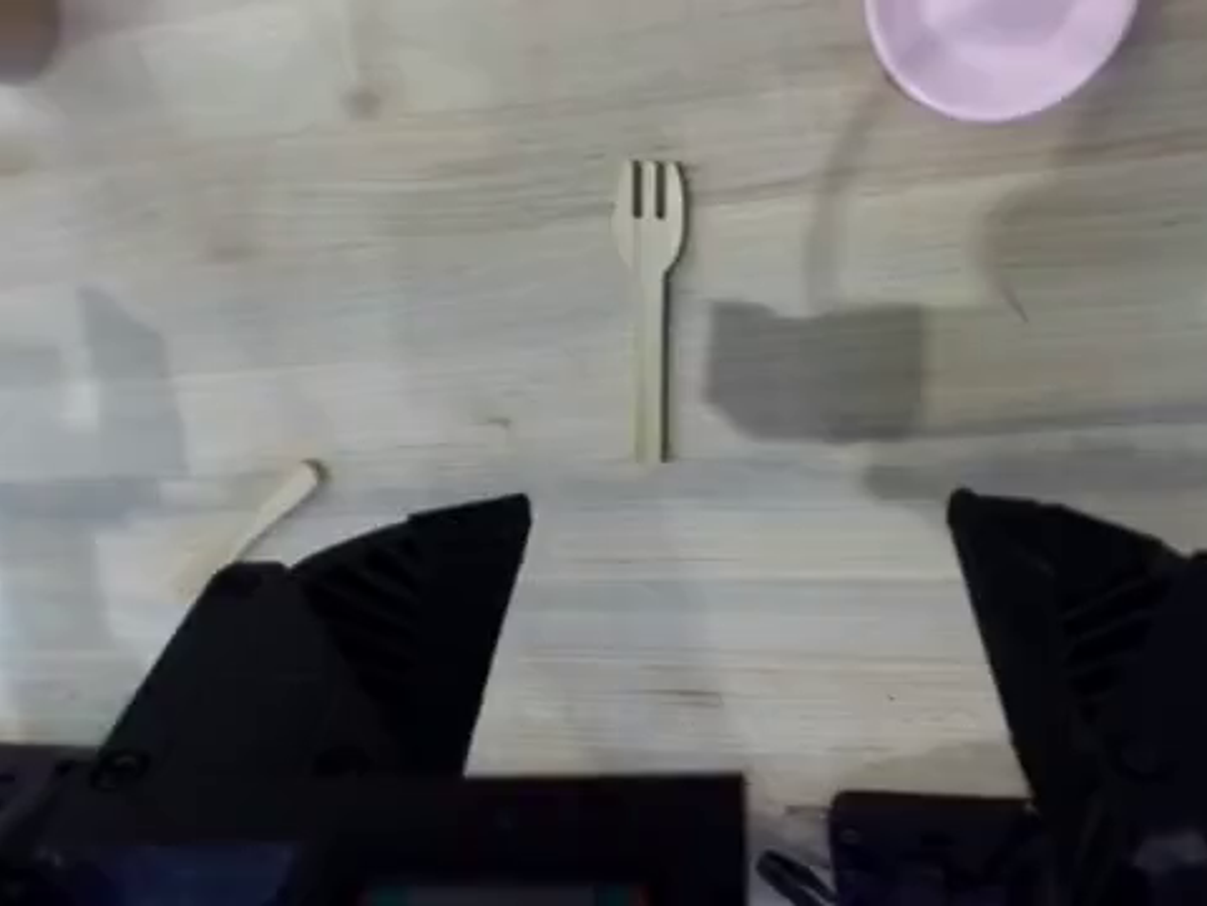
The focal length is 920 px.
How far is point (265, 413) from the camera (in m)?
0.397
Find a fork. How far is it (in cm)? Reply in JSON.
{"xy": [647, 288], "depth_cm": 33.5}
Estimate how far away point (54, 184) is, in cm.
38.9
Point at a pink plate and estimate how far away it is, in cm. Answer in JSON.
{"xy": [999, 46], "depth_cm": 27.9}
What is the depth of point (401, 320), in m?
0.366
